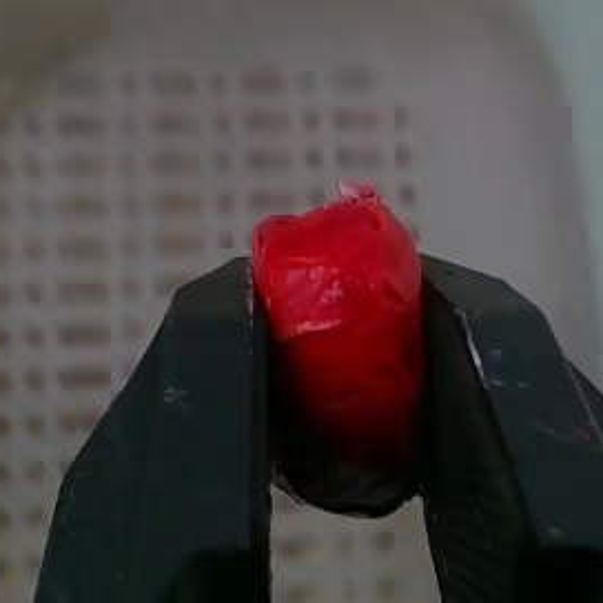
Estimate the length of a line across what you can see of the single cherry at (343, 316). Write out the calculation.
Physical size ≈ 2.9 cm
Endpoints: (327, 205), (372, 514)
Size in the image = sqrt((372 - 327)^2 + (514 - 205)^2) = 312 px
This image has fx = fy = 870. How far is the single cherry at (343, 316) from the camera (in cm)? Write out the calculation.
Distance = focal length * physical size / size in the image = 870 * 2.9 / 312 = 8.1 cm
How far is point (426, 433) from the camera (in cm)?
7.9
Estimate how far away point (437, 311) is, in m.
0.08
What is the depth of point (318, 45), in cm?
16.8
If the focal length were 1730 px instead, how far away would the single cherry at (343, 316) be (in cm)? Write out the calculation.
Distance = focal length * physical size / size in the image = 1730 * 2.9 / 312 = 16.1 cm
